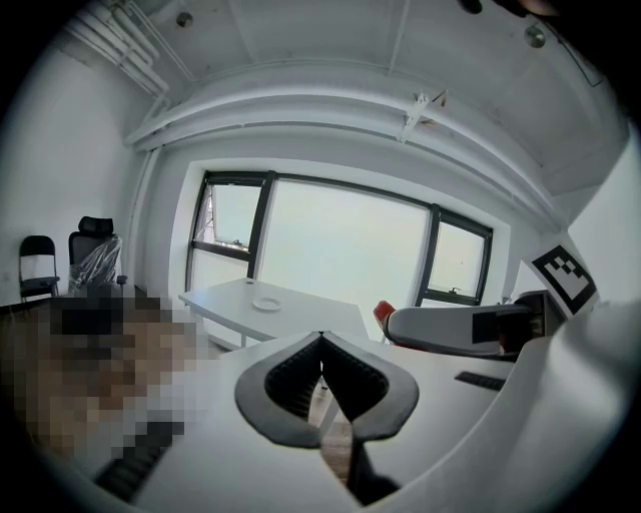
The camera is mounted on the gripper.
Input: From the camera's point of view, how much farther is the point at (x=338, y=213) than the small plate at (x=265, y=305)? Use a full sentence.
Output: Relative to the camera, the point at (x=338, y=213) is deeper than the small plate at (x=265, y=305) by 0.66 meters.
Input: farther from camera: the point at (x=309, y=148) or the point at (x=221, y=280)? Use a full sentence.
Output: Between the point at (x=309, y=148) and the point at (x=221, y=280), the object deeper in the scene is the point at (x=221, y=280).
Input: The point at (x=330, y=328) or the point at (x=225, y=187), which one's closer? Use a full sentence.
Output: Looking at the point at (x=225, y=187) and the point at (x=330, y=328), what sits nearer the lens is the point at (x=330, y=328).
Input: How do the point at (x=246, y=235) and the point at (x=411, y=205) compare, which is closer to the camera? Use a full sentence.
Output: In the comparison between the point at (x=246, y=235) and the point at (x=411, y=205), the closer to the camera is the point at (x=411, y=205).
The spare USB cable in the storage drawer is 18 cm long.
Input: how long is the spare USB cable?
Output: 18 cm
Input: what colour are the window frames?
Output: black
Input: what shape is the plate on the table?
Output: The plate is round.
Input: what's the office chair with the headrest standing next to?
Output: It's next to another black chair by the wall on the left.
